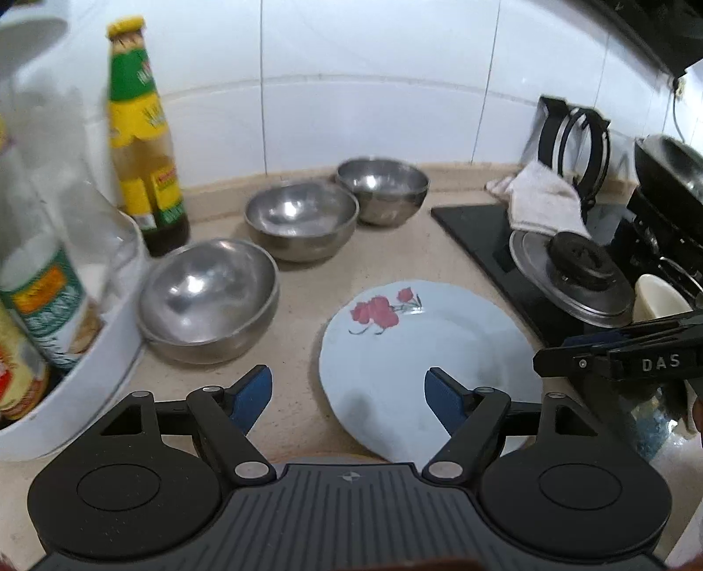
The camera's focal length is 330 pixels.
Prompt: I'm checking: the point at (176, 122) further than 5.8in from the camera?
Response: Yes.

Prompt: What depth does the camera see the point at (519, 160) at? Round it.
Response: Approx. 52cm.

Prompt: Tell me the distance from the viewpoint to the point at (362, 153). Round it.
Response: Approx. 43cm.

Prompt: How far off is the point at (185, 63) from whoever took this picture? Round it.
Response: Approx. 26cm.

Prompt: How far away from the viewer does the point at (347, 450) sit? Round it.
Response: Approx. 20cm.

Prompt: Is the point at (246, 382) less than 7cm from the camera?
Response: No.

